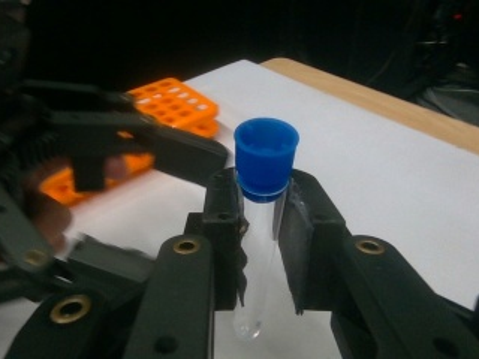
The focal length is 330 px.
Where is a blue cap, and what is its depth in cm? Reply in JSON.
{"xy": [265, 136], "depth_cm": 7.3}
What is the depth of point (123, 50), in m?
1.094
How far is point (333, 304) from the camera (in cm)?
7.7
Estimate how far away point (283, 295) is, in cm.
25.8
